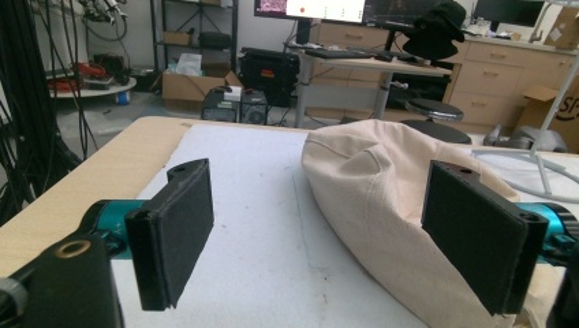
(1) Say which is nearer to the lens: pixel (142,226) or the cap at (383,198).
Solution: Pixel (142,226)
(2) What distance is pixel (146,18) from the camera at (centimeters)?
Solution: 258.5cm
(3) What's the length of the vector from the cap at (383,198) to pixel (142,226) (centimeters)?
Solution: 14.0cm
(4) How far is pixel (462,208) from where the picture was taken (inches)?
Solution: 3.3in
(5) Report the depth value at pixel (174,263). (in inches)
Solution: 2.8in
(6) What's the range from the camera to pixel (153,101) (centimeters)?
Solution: 249.9cm
